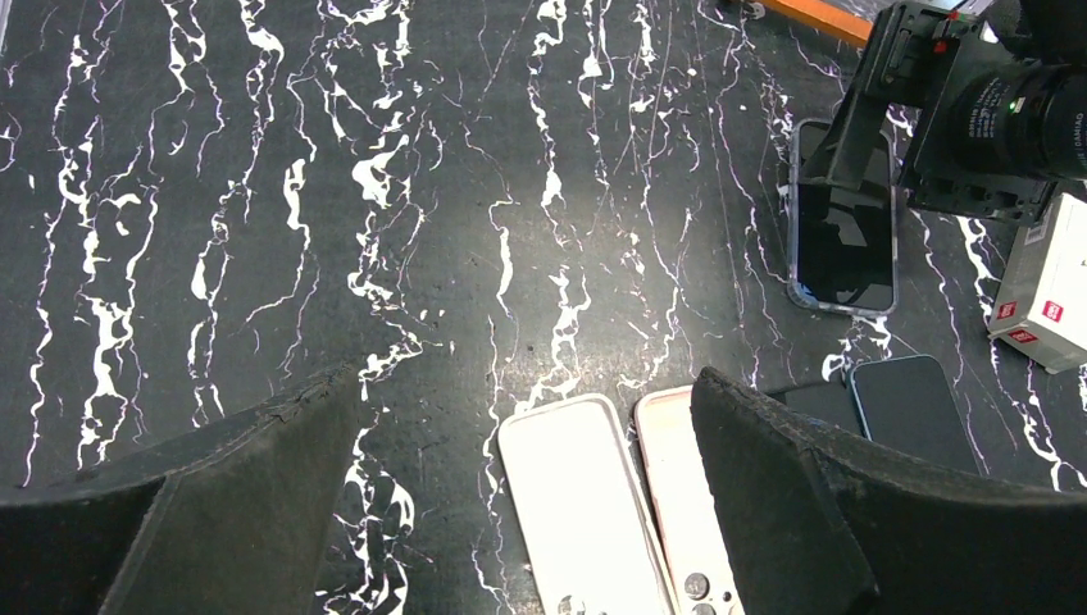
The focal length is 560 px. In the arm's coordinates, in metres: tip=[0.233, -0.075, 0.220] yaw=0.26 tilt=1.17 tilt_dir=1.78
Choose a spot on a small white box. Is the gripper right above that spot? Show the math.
Small white box: at (1040, 314)
Spot straight below the gripper: (495, 435)
Error right in the image: about 0.362 m
Error up in the image: about 0.077 m
Image right, in the arm's axes = (cos(yaw), sin(yaw)) = (cos(0.26), sin(0.26)) = (0.966, 0.257)
Image up, in the arm's axes = (-sin(yaw), cos(yaw)) = (-0.257, 0.966)
Move = error right * image right + error up * image up = 0.362 * (0.966, 0.257) + 0.077 * (-0.257, 0.966) = (0.330, 0.167) m
Target = tip + move = (0.233, -0.075) + (0.330, 0.167) = (0.563, 0.092) m
Distance to move = sqrt(0.330^2 + 0.167^2) = 0.370 m
Lined up (within 0.02 m)? 0.370 >= 0.02, so no
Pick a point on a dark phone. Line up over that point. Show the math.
Dark phone: at (821, 400)
Spot straight below the gripper: (495, 435)
Error right in the image: about 0.217 m
Error up in the image: about 0.023 m
Image right, in the arm's axes = (cos(yaw), sin(yaw)) = (cos(0.26), sin(0.26)) = (0.966, 0.257)
Image up, in the arm's axes = (-sin(yaw), cos(yaw)) = (-0.257, 0.966)
Move = error right * image right + error up * image up = 0.217 * (0.966, 0.257) + 0.023 * (-0.257, 0.966) = (0.204, 0.078) m
Target = tip + move = (0.233, -0.075) + (0.204, 0.078) = (0.437, 0.003) m
Distance to move = sqrt(0.204^2 + 0.078^2) = 0.218 m
Lined up already (within 0.02 m)? 0.218 >= 0.02, so no
